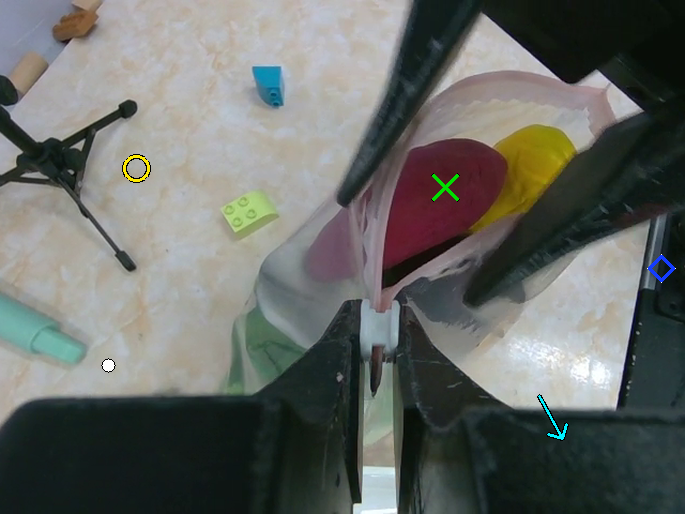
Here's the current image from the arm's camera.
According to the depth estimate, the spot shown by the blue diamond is 17.6 in from the camera.
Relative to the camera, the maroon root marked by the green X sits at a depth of 7.7 in.
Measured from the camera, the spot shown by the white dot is 17.2 in away.
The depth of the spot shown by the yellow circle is 20.2 in.
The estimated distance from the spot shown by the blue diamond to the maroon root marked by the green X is 15.0 in.
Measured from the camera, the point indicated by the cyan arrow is 1.2 in away.
